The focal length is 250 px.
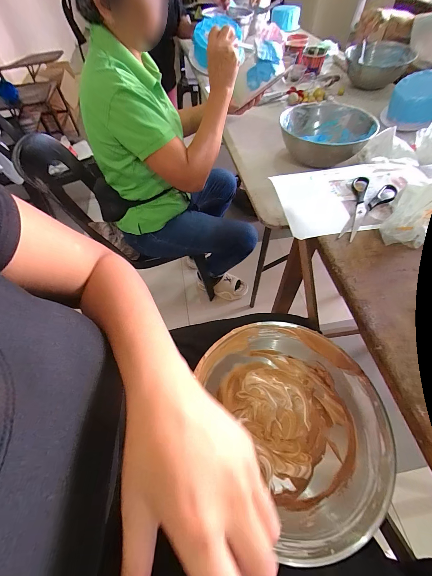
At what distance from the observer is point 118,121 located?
22.99 inches

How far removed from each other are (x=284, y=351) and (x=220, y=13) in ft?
5.582

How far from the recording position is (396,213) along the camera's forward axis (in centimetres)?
37.7

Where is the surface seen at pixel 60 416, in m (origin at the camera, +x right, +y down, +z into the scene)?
(-0.100, 0.083, 0.161)

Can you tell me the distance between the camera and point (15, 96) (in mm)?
1340

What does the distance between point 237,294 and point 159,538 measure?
104.3 cm

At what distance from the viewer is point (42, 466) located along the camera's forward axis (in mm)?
146

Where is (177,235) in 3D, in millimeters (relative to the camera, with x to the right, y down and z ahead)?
(-130, -177, 851)

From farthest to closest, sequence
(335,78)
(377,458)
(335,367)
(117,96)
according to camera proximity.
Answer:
(335,78) → (117,96) → (335,367) → (377,458)

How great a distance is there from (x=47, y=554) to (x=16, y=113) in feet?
6.846

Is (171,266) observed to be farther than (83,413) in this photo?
Yes

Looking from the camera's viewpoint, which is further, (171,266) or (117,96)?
(171,266)

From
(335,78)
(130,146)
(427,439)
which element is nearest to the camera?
(427,439)

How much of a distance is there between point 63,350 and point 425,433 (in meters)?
0.330

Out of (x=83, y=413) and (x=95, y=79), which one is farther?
(x=95, y=79)

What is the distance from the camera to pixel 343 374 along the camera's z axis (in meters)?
0.358

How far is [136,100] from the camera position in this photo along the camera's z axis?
0.561m

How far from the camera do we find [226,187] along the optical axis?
1.146 m

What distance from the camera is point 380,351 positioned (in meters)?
0.285

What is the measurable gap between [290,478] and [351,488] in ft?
0.227

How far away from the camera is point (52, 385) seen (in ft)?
0.539

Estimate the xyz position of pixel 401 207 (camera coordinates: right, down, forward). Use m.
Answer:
(0.279, -0.122, 0.376)

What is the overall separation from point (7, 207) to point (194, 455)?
9.47 inches
